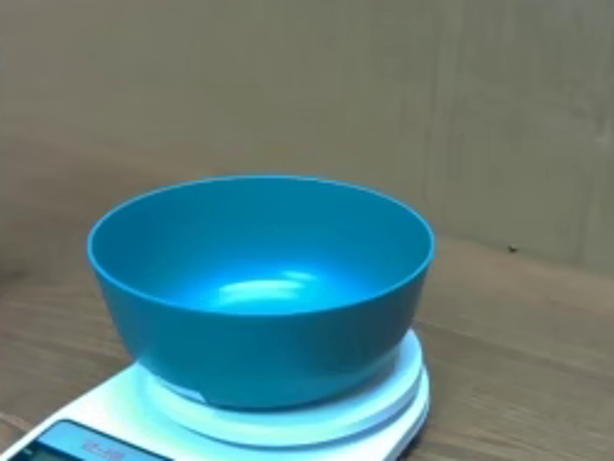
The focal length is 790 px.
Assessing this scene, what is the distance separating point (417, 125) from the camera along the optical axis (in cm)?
67.3

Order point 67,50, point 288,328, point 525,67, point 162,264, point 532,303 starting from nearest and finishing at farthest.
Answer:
point 288,328 → point 162,264 → point 532,303 → point 525,67 → point 67,50

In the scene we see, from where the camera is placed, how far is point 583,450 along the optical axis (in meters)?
0.403

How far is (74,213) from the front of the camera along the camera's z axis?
2.323 feet

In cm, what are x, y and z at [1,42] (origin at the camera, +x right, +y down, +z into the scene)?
(-31.8, -20.0, 93.5)

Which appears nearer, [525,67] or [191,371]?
[191,371]

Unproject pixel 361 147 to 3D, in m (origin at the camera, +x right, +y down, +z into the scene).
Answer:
(0.051, -0.073, 0.712)

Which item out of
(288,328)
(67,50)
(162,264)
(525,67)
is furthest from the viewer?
(67,50)

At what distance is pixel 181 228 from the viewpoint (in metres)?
0.458

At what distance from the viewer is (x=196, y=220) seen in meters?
0.462

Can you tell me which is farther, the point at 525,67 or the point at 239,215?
the point at 525,67

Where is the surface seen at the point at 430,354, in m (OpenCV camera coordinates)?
(0.079, 0.079, 0.496)

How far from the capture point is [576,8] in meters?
0.570

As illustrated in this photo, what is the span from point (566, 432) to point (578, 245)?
240 mm

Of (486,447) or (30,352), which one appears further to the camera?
(30,352)

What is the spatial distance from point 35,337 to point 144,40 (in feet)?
1.279

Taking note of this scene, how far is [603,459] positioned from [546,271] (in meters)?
0.238

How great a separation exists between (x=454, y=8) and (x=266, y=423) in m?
0.393

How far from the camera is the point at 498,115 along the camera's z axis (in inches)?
24.78

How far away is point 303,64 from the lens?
2.371 ft

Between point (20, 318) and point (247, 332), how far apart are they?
254 mm

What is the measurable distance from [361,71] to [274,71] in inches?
3.61

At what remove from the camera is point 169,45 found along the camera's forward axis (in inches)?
31.59
